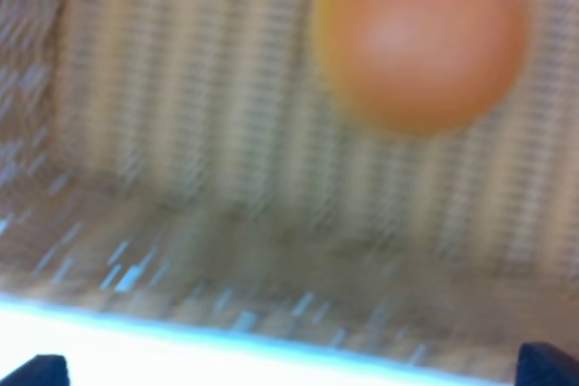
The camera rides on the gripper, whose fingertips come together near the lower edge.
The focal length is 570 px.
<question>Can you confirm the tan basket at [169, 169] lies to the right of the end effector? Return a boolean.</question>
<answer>False</answer>
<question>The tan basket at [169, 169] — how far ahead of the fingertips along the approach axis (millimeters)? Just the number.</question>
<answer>125</answer>
